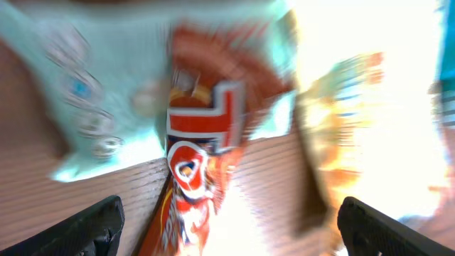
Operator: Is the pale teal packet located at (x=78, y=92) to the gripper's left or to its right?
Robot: Going by the photo, left.
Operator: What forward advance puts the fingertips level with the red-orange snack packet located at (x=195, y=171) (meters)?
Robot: I'd say 0.018 m.
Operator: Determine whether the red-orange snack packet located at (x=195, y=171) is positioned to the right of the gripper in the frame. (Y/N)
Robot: N
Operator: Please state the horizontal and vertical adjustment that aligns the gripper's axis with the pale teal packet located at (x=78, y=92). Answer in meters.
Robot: Move the gripper 0.071 m to the left and 0.039 m up.
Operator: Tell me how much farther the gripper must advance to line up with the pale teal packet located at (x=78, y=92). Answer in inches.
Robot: Close to 1.4 in.
